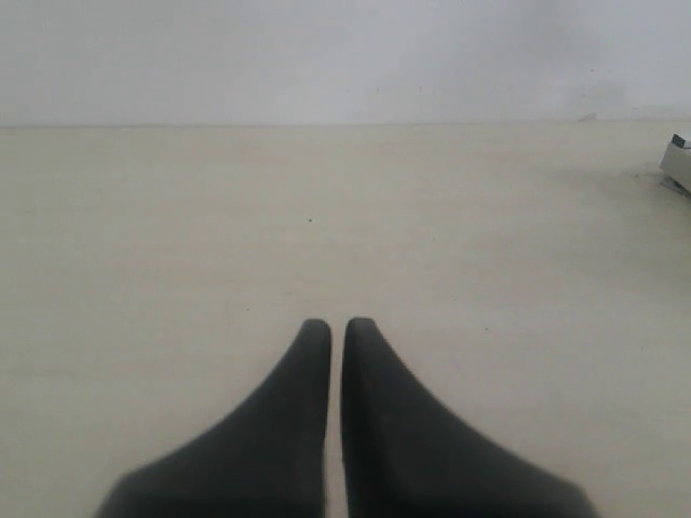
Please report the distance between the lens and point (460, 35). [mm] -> 642mm.
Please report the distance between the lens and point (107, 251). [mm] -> 461mm.
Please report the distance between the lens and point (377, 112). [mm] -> 696mm.
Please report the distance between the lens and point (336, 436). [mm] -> 306mm.
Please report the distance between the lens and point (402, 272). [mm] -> 435mm.
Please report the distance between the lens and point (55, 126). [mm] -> 697mm.
